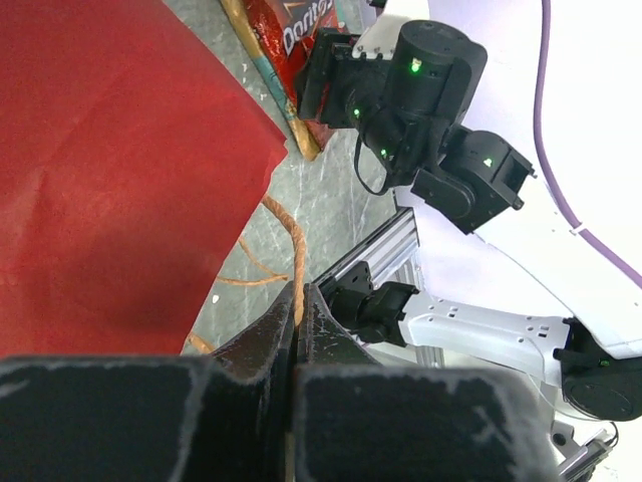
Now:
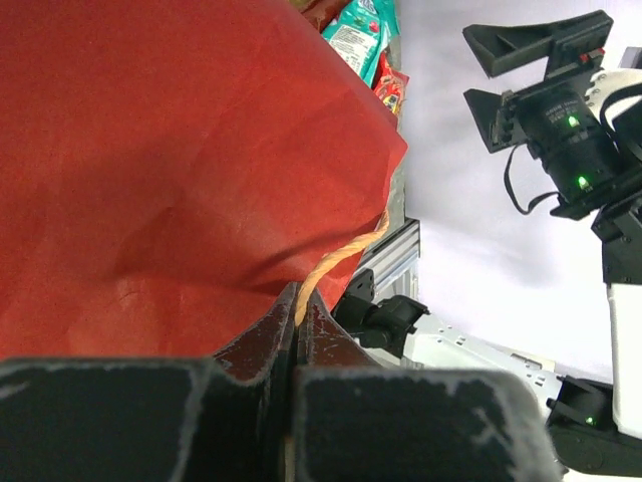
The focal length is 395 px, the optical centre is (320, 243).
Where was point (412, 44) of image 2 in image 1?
hidden
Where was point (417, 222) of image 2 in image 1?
[411, 210]
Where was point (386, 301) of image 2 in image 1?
[378, 290]
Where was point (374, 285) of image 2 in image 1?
[371, 277]
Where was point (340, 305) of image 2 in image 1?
[334, 300]
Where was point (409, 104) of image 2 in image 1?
hidden
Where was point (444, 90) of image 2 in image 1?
hidden
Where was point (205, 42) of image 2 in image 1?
out of view
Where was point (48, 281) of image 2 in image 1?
out of view
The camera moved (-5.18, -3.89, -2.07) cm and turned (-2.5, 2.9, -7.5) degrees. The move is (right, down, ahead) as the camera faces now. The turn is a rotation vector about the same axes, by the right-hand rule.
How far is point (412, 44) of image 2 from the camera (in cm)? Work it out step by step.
Same point in image 1: hidden, so can't triangulate
Depth by eye ≈ 69.7 cm
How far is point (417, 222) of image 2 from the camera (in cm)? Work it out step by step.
Same point in image 1: (411, 210)
Lens distortion: small
With the camera's turn undone = (411, 210) rotated by (2.5, -2.9, 7.5) degrees = (395, 204)
Disparity in x = 395 - 417 = -22 px
Pixels from centre = 395 - 320 = 75 px
Depth = (focal length · move right - pixels from centre · move ahead) / disparity = (395 · (-5.18) - 75 · (-2.07)) / (-22) = (-2046.1 - (-155.25)) / (-22) = -1890.85 / (-22) = 85.9 cm
